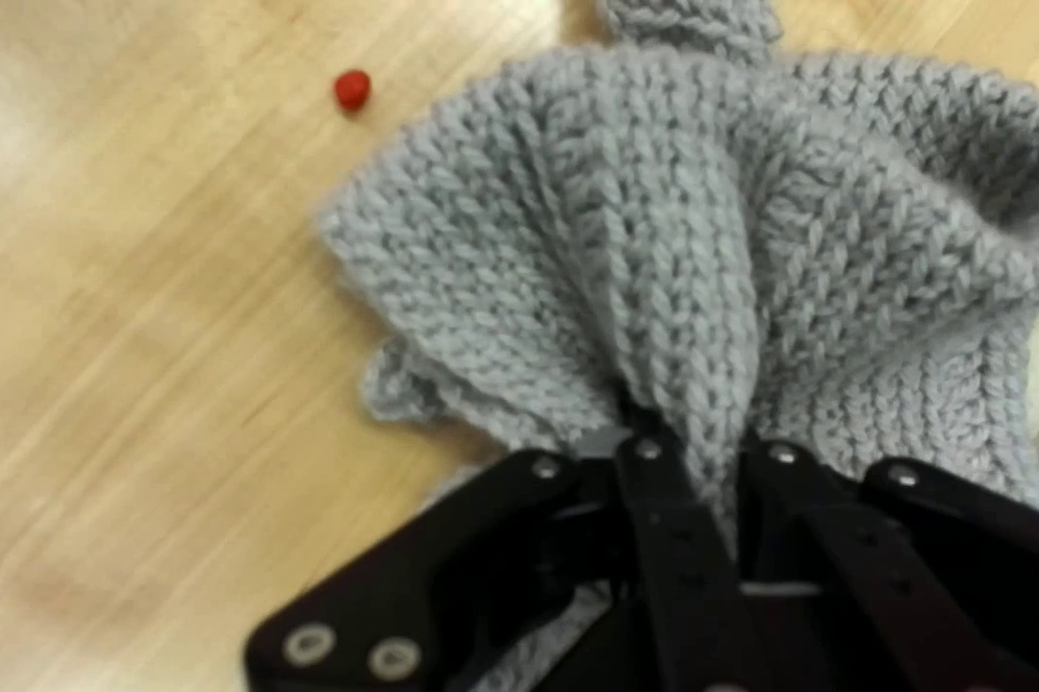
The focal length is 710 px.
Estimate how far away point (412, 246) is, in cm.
13.8
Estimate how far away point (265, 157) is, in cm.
14.6
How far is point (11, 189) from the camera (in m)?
0.13
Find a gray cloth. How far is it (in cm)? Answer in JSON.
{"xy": [500, 259], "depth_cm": 14.1}
